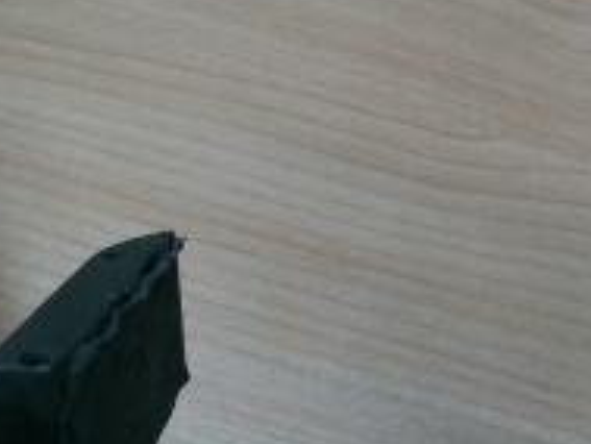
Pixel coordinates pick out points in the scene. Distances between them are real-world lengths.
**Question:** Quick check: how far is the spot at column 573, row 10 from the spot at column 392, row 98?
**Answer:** I get 75 mm.

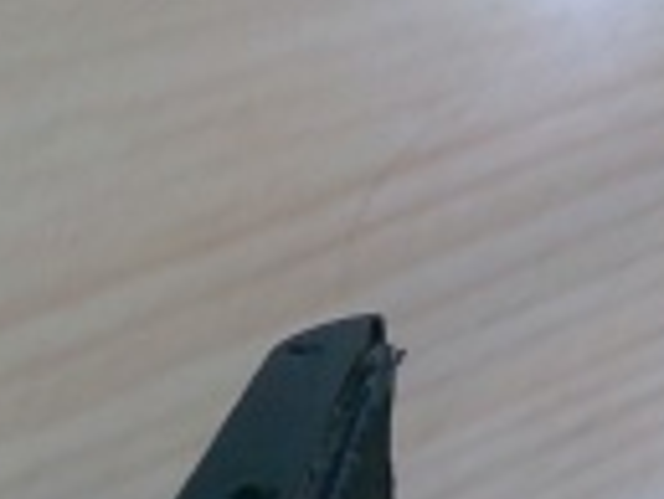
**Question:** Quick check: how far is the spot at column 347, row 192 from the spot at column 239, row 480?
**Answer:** I get 133 mm.

